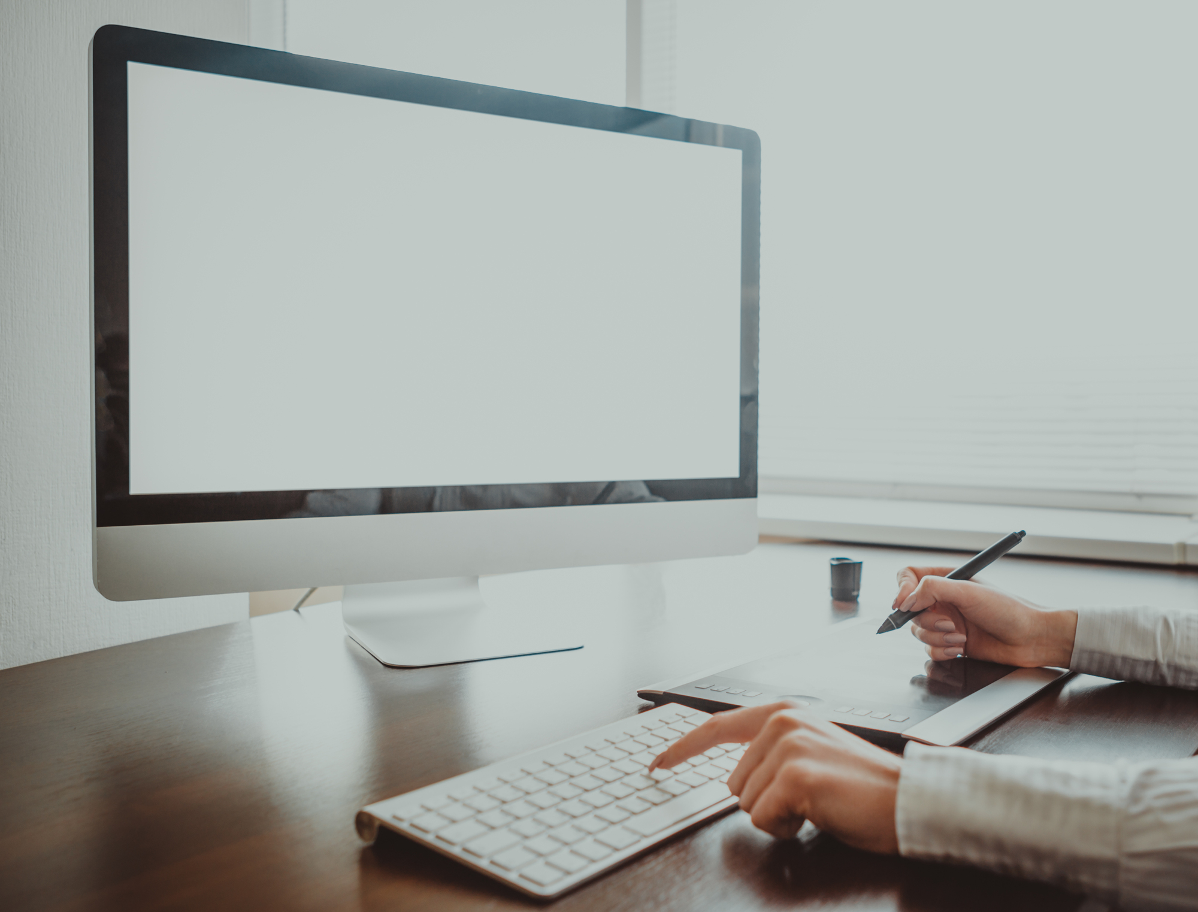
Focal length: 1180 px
In camera coordinates, the computer monitor has a depth of 94.3 centimeters.
In the depth comparison of the white keyboard and the graphics tablet, the closer one is the white keyboard.
The estimated depth of the monitor stand from the camera is 104.5 centimeters.
